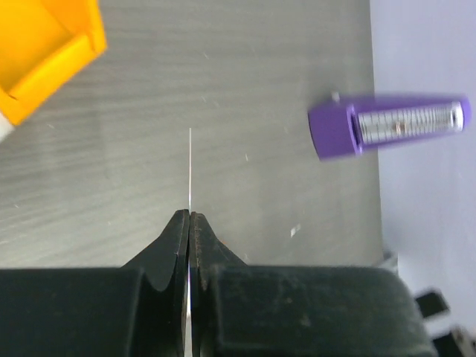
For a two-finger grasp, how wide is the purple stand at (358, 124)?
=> 7 centimeters
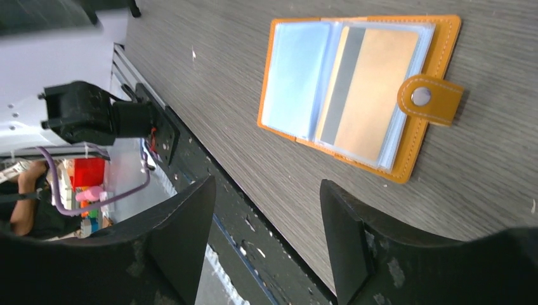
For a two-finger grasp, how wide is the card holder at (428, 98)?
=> 11 centimeters
